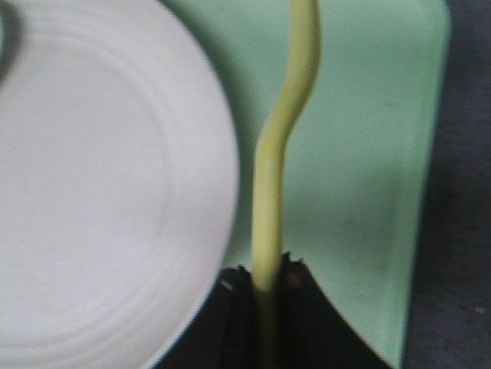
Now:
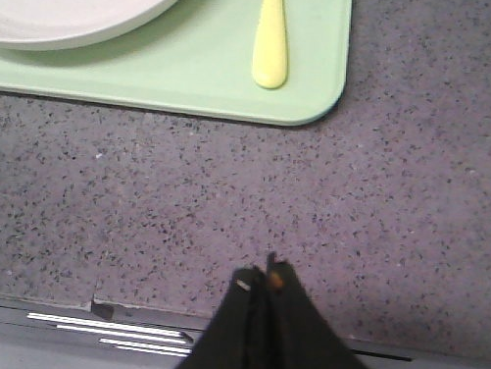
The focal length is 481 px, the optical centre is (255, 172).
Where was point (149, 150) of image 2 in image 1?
out of view
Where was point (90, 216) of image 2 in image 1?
out of view
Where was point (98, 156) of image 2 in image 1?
out of view
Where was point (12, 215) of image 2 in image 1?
out of view
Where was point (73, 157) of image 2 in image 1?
out of view
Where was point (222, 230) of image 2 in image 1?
out of view
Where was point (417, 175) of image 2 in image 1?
out of view
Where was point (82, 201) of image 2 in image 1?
out of view
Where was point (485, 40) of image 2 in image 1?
out of view
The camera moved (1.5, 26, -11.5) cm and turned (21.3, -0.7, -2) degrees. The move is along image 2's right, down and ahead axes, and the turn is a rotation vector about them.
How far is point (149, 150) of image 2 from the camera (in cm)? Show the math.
Same point in image 1: out of view, so can't triangulate
Estimated depth ≈ 28.6 cm
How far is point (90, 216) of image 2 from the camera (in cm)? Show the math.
Same point in image 1: out of view, so can't triangulate
Estimated depth ≈ 26.9 cm
